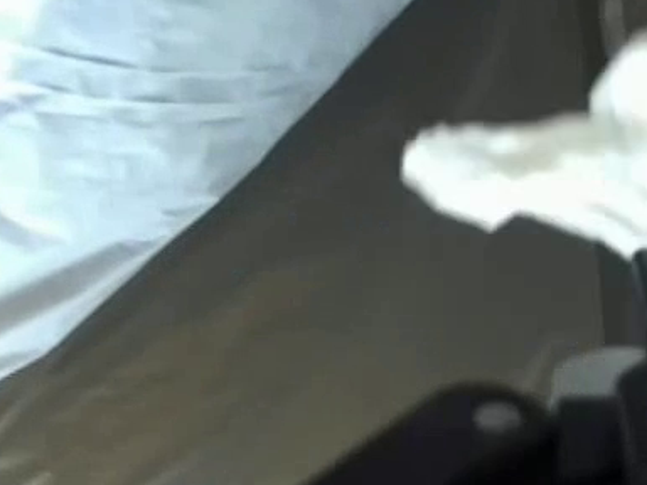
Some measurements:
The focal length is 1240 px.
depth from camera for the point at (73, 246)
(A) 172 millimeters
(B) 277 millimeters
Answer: (B) 277 millimeters
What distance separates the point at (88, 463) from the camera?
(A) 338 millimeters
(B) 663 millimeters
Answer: (A) 338 millimeters
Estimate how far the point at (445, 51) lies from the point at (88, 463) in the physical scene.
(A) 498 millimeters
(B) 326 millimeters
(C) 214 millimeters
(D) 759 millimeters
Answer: (C) 214 millimeters
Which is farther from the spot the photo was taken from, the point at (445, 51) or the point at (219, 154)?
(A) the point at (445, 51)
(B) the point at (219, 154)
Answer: (A) the point at (445, 51)
